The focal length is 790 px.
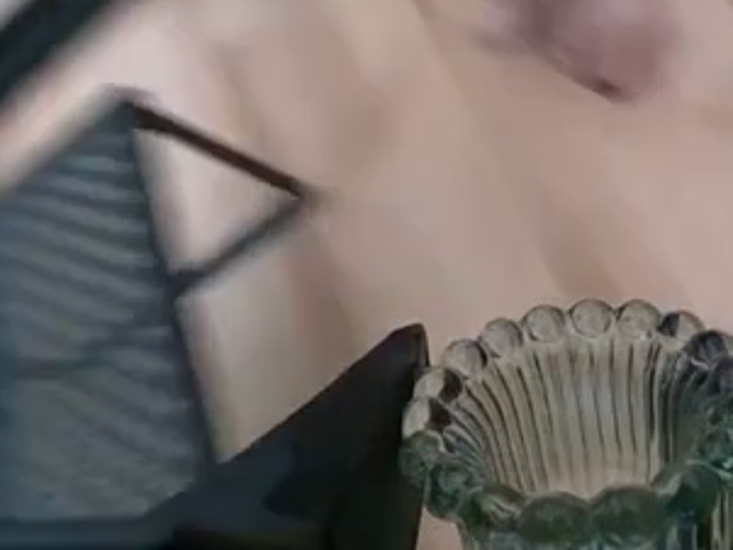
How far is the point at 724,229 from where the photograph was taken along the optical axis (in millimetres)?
319

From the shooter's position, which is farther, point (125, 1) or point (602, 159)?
point (125, 1)

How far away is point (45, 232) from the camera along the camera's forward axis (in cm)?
35.6

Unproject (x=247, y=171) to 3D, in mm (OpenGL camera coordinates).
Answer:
(-64, 57, -447)

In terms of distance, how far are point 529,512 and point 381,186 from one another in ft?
1.20

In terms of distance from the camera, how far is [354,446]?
73 millimetres

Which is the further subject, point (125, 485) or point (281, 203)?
point (281, 203)

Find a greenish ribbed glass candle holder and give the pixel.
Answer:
[588, 461]

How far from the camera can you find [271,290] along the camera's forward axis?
1.513 ft

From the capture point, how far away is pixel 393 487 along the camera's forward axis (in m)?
0.08

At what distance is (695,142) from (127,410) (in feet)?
0.84

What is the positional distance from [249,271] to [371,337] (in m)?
0.10

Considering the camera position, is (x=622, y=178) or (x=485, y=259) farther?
(x=485, y=259)

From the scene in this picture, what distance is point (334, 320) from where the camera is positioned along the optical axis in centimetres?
43.0

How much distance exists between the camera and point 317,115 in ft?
1.56

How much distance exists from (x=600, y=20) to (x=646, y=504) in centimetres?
35.3

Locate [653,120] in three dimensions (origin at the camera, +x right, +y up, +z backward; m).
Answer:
(0.134, 0.072, -0.350)

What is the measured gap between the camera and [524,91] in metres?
0.40
